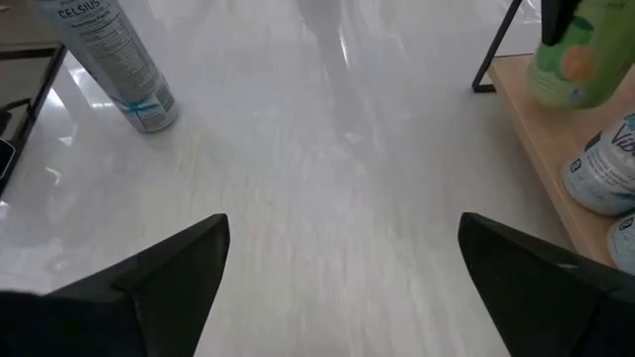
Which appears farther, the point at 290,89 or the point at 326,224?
the point at 290,89

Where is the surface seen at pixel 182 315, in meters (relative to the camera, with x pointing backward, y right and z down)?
(-0.075, -0.032, 0.032)

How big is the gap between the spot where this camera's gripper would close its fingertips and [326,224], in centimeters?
19.7

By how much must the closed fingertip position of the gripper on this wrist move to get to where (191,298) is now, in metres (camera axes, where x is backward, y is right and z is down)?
(0.030, -0.042, 0.011)

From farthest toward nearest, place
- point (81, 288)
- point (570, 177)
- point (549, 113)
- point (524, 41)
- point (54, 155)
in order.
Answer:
point (524, 41)
point (54, 155)
point (549, 113)
point (570, 177)
point (81, 288)

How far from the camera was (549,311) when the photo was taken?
0.073 meters

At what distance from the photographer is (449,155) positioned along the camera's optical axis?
0.339m

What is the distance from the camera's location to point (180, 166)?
0.343m

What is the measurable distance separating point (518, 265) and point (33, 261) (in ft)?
1.259

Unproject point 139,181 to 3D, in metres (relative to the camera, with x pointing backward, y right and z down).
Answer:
(-0.334, -0.186, 0.003)

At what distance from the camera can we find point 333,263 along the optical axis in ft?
0.938

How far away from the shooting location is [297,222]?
1.006 ft

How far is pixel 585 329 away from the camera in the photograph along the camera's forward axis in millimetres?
65

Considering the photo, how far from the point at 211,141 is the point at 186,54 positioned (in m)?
0.160

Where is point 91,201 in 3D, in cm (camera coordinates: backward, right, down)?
(-32.5, -23.0, 2.3)

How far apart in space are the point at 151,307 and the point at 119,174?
330 millimetres

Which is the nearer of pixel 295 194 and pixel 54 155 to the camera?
pixel 295 194

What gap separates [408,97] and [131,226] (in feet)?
1.078

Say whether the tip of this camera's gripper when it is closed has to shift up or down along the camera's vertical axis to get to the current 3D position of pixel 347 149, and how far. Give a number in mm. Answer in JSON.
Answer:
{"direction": "up", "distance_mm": 51}

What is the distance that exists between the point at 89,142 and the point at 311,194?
262mm

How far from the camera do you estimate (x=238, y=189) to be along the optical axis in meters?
0.326

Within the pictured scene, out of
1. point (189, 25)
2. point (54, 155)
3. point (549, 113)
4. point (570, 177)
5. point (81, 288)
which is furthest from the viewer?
point (189, 25)

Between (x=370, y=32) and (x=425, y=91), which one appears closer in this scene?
(x=425, y=91)

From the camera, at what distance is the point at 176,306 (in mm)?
72

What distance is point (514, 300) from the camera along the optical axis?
0.084 meters

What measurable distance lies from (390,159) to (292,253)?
0.462 feet

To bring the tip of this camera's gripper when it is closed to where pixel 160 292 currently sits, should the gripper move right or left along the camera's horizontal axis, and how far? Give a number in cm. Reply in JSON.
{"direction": "left", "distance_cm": 4.3}
